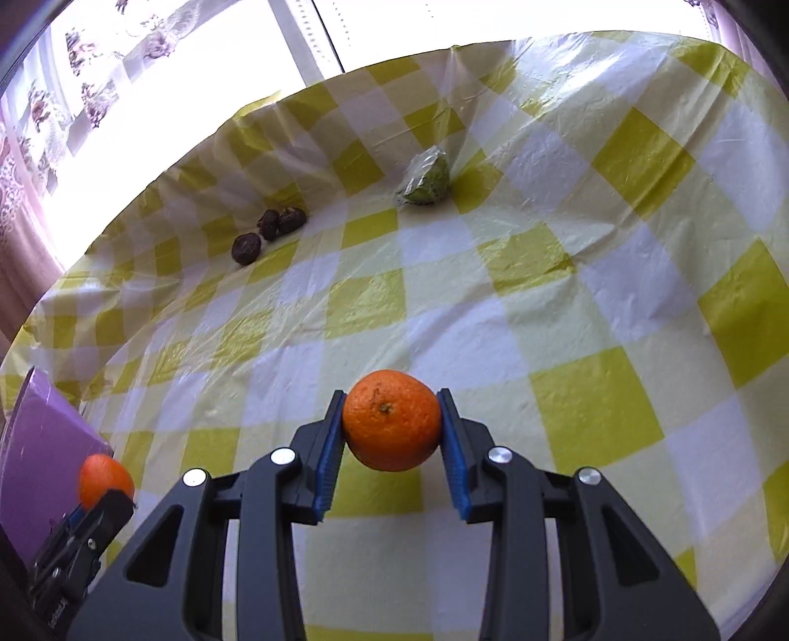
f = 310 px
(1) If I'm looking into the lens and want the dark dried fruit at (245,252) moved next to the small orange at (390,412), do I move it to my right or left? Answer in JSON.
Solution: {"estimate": "left"}
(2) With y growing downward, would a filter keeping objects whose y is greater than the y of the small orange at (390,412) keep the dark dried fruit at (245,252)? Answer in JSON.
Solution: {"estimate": "no"}
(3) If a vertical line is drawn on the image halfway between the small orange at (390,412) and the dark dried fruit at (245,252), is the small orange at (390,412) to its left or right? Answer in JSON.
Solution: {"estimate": "right"}
